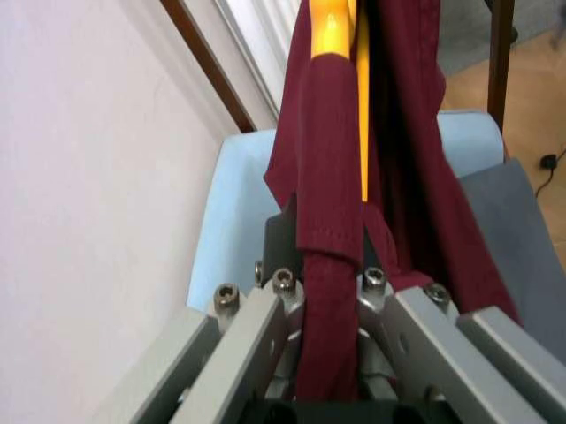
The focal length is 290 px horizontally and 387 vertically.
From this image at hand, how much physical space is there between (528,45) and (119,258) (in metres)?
1.743

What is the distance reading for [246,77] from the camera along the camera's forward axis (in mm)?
1211

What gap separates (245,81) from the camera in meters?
1.193

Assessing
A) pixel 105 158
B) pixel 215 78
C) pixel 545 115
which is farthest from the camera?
pixel 545 115

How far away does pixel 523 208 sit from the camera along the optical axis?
0.691 m

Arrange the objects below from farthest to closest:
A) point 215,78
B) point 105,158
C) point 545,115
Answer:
point 545,115 → point 215,78 → point 105,158

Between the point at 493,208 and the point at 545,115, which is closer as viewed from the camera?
the point at 493,208

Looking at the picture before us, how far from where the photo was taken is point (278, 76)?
1.286 metres

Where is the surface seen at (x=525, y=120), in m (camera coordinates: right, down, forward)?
(1.005, -0.291, 1.169)

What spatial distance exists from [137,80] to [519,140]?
1392mm

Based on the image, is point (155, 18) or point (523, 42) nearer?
point (155, 18)

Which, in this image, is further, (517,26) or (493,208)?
(517,26)

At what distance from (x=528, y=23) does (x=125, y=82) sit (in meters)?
1.701

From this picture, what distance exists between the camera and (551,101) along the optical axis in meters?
1.150

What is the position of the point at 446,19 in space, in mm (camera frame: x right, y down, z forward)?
(931, -828, 1605)

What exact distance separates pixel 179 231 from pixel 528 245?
822mm

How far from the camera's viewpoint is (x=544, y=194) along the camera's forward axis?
103.4 cm

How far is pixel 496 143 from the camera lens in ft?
2.389

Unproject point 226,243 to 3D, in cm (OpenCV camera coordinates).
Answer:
(-12.9, 5.1, 67.4)

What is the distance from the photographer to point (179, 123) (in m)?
0.772

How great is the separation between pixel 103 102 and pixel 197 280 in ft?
1.100

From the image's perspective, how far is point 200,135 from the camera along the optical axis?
0.845 metres

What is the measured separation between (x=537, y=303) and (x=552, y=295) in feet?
0.113
